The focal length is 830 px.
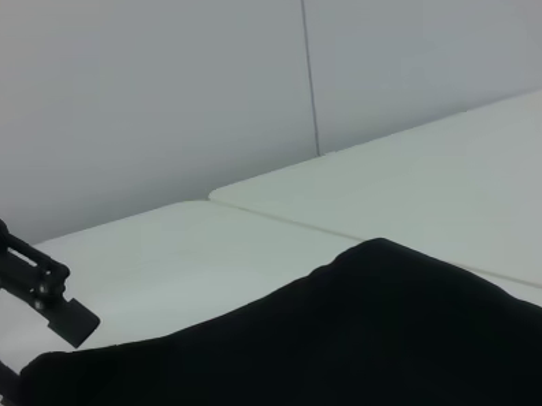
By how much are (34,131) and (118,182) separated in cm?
10.0

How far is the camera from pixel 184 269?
628 mm

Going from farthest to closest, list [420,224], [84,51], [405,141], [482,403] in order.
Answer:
[405,141] > [84,51] > [420,224] > [482,403]

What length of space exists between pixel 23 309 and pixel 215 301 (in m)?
0.143

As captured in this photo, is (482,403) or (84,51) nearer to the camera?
(482,403)

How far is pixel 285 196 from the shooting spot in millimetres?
797

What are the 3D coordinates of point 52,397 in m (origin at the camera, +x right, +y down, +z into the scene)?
(-0.114, 0.101, 0.430)

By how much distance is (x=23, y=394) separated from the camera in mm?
438

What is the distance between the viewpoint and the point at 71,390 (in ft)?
1.418

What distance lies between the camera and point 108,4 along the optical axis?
0.804 metres

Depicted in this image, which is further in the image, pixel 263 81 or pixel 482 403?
pixel 263 81

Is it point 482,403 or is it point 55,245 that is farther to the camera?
point 55,245

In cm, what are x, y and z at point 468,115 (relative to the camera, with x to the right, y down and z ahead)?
(25.0, -11.1, 105.9)

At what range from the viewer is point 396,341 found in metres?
0.453

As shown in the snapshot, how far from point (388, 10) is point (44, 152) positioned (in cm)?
43.7

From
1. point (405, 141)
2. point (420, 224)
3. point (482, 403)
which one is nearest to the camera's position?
point (482, 403)

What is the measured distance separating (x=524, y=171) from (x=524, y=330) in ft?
1.142

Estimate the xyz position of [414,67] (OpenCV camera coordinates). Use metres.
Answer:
(0.174, -0.165, 1.021)

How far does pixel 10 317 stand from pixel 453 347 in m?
0.311

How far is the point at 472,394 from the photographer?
15.52 inches

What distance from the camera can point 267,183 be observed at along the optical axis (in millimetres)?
855

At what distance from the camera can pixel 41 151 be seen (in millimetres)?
797

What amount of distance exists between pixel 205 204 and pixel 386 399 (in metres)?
0.439
